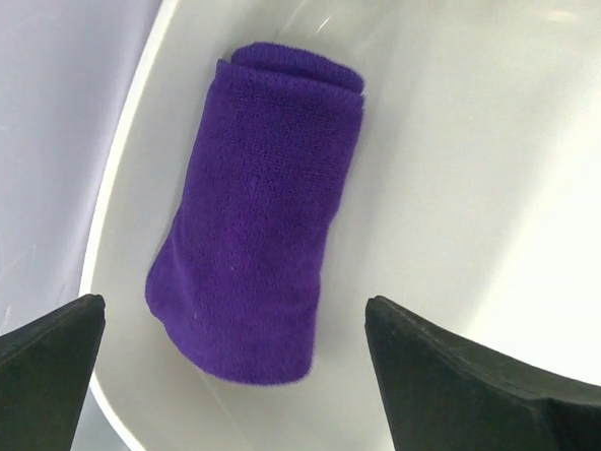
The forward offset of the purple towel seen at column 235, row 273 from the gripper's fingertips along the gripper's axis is 3.4 cm.
